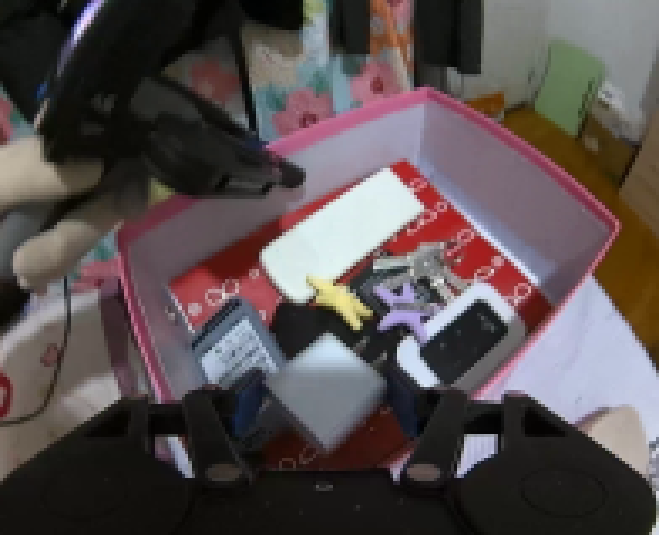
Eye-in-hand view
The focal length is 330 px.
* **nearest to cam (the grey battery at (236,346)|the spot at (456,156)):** The grey battery at (236,346)
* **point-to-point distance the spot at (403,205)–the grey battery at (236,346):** 7in
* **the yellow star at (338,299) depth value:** 9in
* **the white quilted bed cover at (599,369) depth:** 9in
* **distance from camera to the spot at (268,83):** 27in
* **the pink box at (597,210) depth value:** 7in
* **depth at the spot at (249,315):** 9in
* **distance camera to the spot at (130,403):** 3in
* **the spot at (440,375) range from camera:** 9in
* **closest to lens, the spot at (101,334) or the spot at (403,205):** The spot at (403,205)
